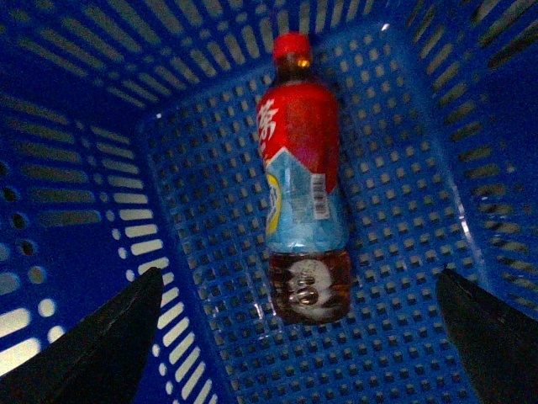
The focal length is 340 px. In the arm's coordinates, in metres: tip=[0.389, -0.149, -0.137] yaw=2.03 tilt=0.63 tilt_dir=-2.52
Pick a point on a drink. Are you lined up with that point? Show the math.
Drink: at (303, 186)
Spot straight below the gripper: (302, 256)
Offset right in the image ≈ 0.000 m
Offset up in the image ≈ 0.051 m
Image right, in the arm's axes = (cos(yaw), sin(yaw)) = (cos(2.03), sin(2.03)) = (-0.443, 0.896)
Image up, in the arm's axes = (-sin(yaw), cos(yaw)) = (-0.896, -0.443)
Move = offset right · image right + offset up · image up = 0.000 · (-0.443, 0.896) + 0.051 · (-0.896, -0.443) = (-0.046, -0.023) m
Target = tip + move = (0.389, -0.149) + (-0.046, -0.023) = (0.343, -0.172) m
Distance to move = √((-0.046)² + (-0.023)²) = 0.051 m
Lined up (within 0.02 m)? 0.051 ≥ 0.02, so no
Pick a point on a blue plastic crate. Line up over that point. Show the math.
Blue plastic crate: at (420, 228)
Spot straight below the gripper: (302, 256)
Offset right in the image ≈ 0.102 m
Offset up in the image ≈ 0.023 m
Image right, in the arm's axes = (cos(yaw), sin(yaw)) = (cos(2.03), sin(2.03)) = (-0.443, 0.896)
Image up, in the arm's axes = (-sin(yaw), cos(yaw)) = (-0.896, -0.443)
Move = offset right · image right + offset up · image up = 0.102 · (-0.443, 0.896) + 0.023 · (-0.896, -0.443) = (-0.066, 0.081) m
Target = tip + move = (0.389, -0.149) + (-0.066, 0.081) = (0.323, -0.068) m
Distance to move = √((-0.066)² + 0.081²) = 0.104 m
Already lined up (within 0.02 m)? 0.104 ≥ 0.02, so no
